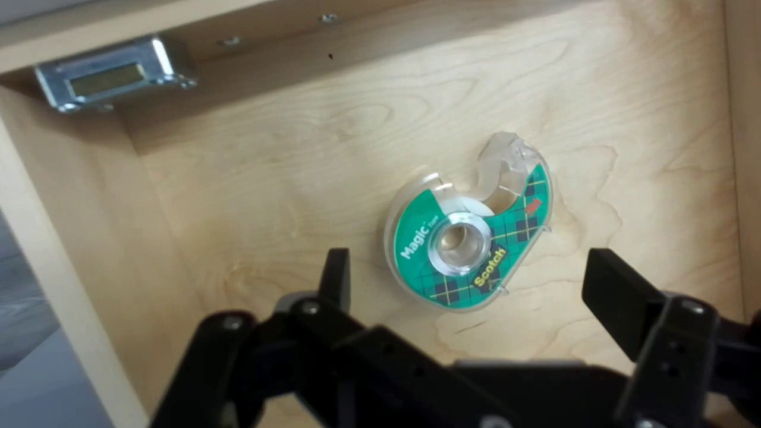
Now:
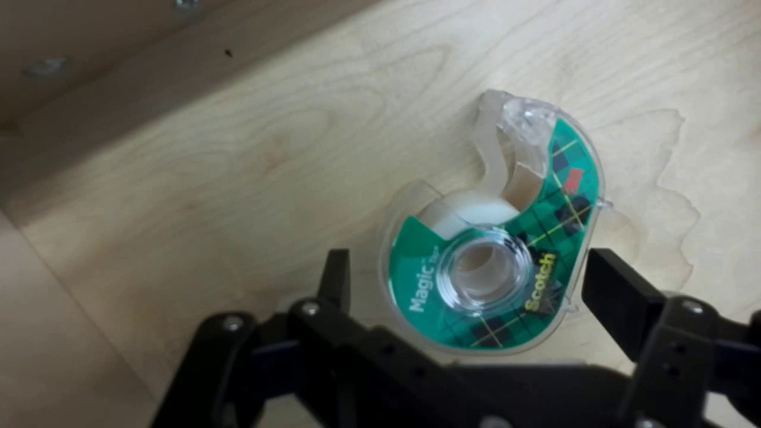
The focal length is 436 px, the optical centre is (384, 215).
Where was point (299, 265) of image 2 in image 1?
[345, 218]
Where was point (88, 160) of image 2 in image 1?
[209, 112]
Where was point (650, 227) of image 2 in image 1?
[590, 227]
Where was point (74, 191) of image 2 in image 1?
[191, 134]
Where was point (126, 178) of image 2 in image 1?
[233, 131]
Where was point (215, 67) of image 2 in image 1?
[319, 63]
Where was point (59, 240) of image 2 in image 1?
[168, 170]
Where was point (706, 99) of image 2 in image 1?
[632, 144]
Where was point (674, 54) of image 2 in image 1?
[615, 111]
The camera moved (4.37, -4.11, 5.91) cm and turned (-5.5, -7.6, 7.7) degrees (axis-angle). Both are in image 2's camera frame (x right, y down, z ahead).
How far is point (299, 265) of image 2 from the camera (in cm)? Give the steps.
Match in image 1: (345, 218)
Lens distortion: small
Corrected for the turn = (345, 218) rotated by (5.5, 7.6, -7.7) degrees = (401, 177)
Disparity in x = 401 - 299 = 102 px
Pixels from centre = 401 - 384 = 17 px
Depth = (focal length · move right - pixels from centre · move ahead) / disparity = (436 · 4.37 - 17 · 5.91) / 102 = (1905.32 - 100.47) / 102 = 1804.85 / 102 = 17.7 cm
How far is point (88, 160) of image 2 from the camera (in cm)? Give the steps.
Match in image 1: (209, 112)
Lens distortion: small
Corrected for the turn = (209, 112) rotated by (5.5, 7.6, -7.7) degrees = (255, 93)
Disparity in x = 255 - 88 = 167 px
Pixels from centre = 255 - 384 = -129 px
Depth = (focal length · move right - pixels from centre · move ahead) / disparity = (436 · 4.37 - (-129) · 5.91) / 167 = (1905.32 - (-762.39)) / 167 = 2667.71 / 167 = 16.0 cm
